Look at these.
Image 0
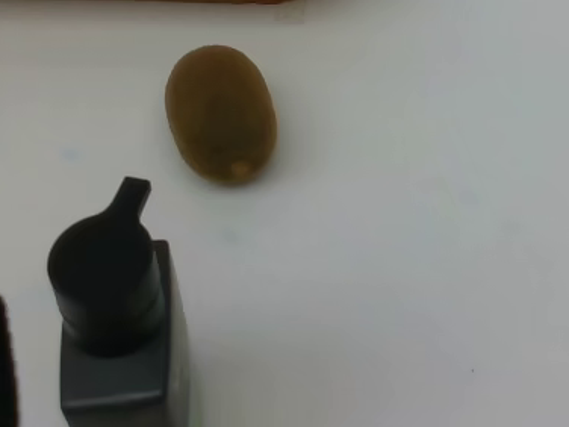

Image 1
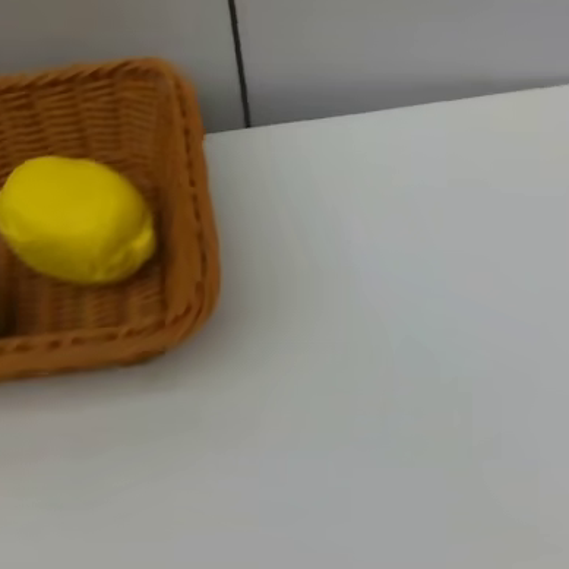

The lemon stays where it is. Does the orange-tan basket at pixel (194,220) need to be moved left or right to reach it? left
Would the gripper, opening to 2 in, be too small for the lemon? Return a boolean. true
